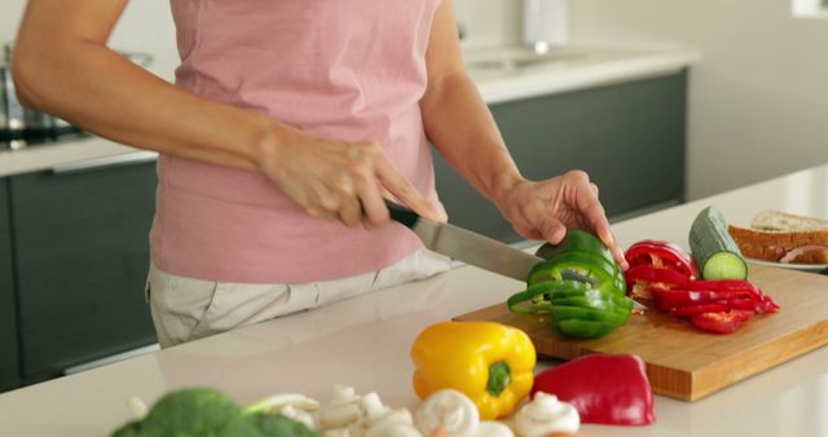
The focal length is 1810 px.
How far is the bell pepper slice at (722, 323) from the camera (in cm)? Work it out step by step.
Endpoints: (690, 322), (754, 314)
Real size: about 5.3 cm
Size in the image = sqrt((754 - 690)^2 + (322 - 314)^2) = 64 px
Depth = focal length * real size / size in the image = 1810 * 5.3 / 64 = 149.9 cm
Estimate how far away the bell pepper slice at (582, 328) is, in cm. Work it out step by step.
Endpoints: (553, 325), (616, 329)
Real size: about 5.1 cm
Size in the image = sqrt((616 - 553)^2 + (329 - 325)^2) = 63 px
Depth = focal length * real size / size in the image = 1810 * 5.1 / 63 = 146.5 cm
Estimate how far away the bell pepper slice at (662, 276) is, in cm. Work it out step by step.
Endpoints: (626, 280), (689, 277)
Real size: about 5.5 cm
Size in the image = sqrt((689 - 626)^2 + (280 - 277)^2) = 63 px
Depth = focal length * real size / size in the image = 1810 * 5.5 / 63 = 158.0 cm
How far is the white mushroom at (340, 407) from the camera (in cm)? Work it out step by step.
Endpoints: (318, 412), (362, 412)
Real size: about 3.1 cm
Size in the image = 362 - 318 = 44 px
Depth = focal length * real size / size in the image = 1810 * 3.1 / 44 = 127.5 cm
